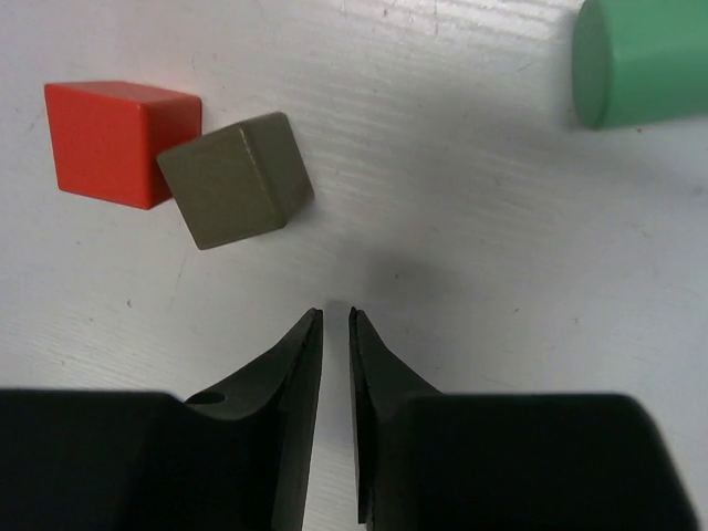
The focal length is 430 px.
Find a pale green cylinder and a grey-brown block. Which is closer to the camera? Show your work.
Pale green cylinder: at (642, 61), depth ≈ 8.6 cm
Grey-brown block: at (235, 179), depth ≈ 11.2 cm
Comparison: 8.6 < 11.2
Answer: pale green cylinder
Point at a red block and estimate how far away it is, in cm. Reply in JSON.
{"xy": [122, 142], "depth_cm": 11.4}
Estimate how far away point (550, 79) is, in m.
0.114
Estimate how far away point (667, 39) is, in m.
0.083
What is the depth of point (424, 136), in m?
0.127
